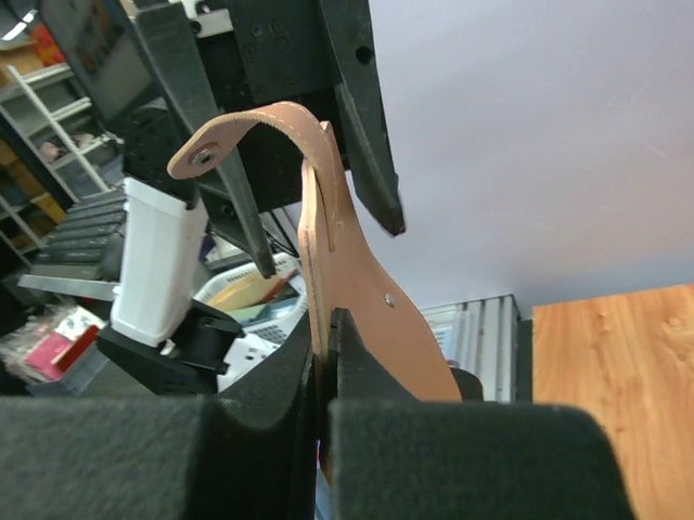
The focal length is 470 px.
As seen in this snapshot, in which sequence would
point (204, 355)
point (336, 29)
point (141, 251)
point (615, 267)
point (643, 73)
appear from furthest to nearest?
point (615, 267) > point (643, 73) > point (204, 355) > point (141, 251) > point (336, 29)

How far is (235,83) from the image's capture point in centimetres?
20.4

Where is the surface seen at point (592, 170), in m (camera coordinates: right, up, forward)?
(0.310, 0.113, 0.583)

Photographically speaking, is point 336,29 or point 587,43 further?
point 587,43

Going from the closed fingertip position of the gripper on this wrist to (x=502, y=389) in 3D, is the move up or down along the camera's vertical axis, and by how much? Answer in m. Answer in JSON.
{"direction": "down", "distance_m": 0.147}

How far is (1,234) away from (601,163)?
14.904ft

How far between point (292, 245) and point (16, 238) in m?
4.156

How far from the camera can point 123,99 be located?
24.06 inches

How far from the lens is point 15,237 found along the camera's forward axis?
3917 millimetres

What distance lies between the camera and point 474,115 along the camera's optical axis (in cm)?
58.8

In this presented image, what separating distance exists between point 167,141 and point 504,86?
419 millimetres

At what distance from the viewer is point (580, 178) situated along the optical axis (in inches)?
23.35

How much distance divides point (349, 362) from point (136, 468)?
0.068 m

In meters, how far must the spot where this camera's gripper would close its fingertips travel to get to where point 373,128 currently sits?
0.081

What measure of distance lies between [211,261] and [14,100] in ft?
11.741

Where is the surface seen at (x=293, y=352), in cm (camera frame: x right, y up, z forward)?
(-1.2, -2.0, 10.3)

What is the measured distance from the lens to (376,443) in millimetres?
32

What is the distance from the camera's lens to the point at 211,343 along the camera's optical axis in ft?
1.543

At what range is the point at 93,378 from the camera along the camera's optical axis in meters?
3.160

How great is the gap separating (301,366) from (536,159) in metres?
0.582

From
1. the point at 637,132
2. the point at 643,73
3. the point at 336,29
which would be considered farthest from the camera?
the point at 637,132

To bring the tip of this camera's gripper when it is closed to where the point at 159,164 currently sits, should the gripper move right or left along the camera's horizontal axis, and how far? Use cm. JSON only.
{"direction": "left", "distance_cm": 12.4}

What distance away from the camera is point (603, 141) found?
0.560m

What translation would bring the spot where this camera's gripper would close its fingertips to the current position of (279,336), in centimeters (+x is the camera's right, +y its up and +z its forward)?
(-11.2, -11.4, 66.2)

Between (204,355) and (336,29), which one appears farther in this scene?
(204,355)

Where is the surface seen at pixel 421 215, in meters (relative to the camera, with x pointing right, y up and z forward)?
(0.110, 0.067, 0.692)
